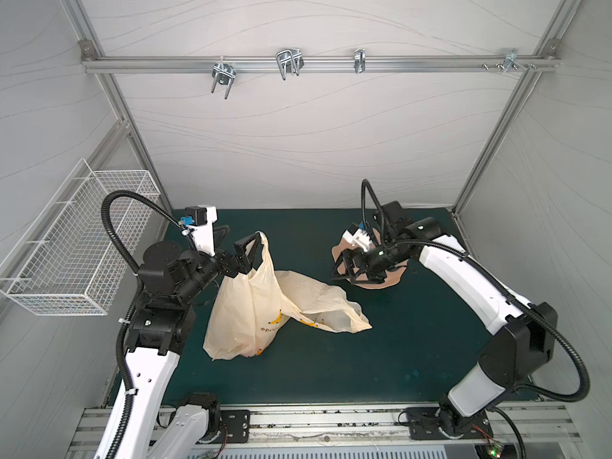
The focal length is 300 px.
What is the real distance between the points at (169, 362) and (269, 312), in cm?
29.2
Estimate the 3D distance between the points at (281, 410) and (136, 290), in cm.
50.7
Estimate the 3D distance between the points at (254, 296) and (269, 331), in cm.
11.5
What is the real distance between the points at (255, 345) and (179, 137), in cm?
72.9
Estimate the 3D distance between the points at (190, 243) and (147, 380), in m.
0.214
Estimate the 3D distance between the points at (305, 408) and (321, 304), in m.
0.288
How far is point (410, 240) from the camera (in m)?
0.582
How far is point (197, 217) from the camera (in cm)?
52.8
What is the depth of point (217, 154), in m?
1.071
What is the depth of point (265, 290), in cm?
67.2
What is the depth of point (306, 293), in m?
0.788
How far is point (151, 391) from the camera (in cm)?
42.3
